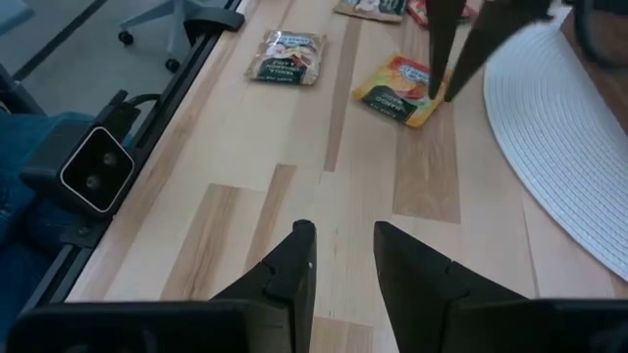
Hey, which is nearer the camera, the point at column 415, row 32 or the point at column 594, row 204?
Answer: The point at column 594, row 204
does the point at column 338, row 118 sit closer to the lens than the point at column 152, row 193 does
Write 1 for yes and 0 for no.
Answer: 0
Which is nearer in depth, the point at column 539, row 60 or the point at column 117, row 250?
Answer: The point at column 117, row 250
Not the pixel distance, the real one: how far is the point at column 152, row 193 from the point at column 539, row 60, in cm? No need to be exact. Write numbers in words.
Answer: Thirty-six centimetres
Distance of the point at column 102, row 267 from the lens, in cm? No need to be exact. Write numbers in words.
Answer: Twenty centimetres
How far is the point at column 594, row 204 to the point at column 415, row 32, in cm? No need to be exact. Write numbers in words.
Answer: Twenty-two centimetres
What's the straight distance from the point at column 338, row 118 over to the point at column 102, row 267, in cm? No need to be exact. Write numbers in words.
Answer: Twenty centimetres
